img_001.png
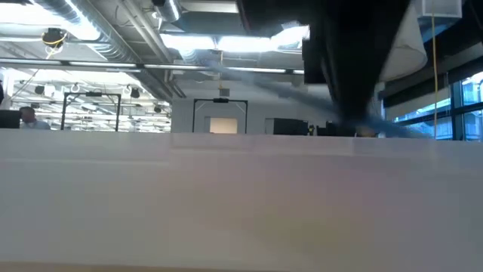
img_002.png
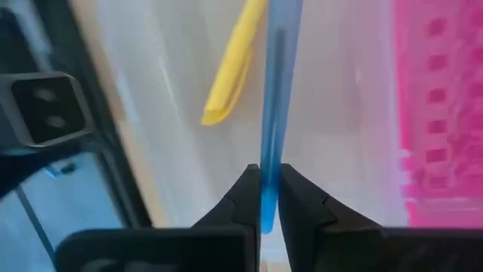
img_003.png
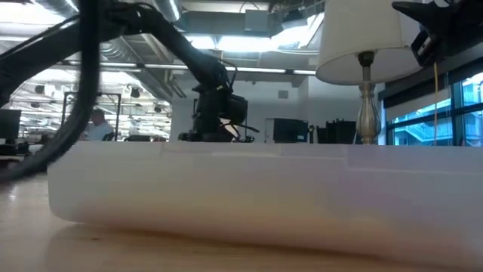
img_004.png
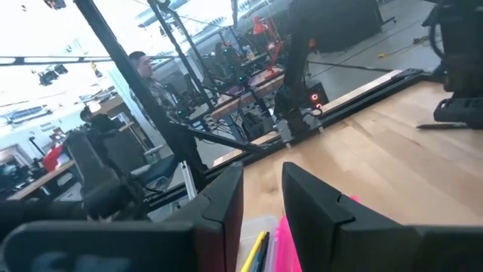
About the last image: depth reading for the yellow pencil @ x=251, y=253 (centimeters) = 41.2
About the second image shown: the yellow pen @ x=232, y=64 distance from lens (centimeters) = 14.4
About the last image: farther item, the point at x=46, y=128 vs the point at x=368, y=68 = point at x=46, y=128
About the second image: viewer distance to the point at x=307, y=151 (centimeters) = 16.0
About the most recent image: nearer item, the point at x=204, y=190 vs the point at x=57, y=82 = point at x=204, y=190
